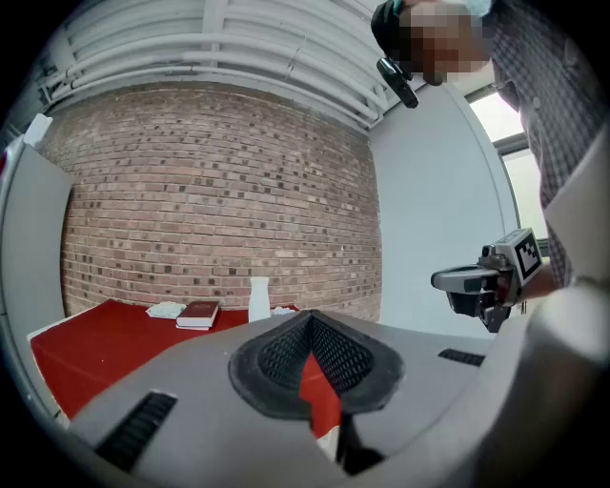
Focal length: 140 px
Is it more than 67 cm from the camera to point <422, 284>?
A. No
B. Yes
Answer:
B
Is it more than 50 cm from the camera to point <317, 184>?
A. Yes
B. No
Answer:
A
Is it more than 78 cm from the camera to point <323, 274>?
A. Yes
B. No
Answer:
A
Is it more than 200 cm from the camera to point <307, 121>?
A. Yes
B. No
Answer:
B
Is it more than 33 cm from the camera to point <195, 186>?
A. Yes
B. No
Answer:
A
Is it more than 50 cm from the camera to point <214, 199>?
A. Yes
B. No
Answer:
A
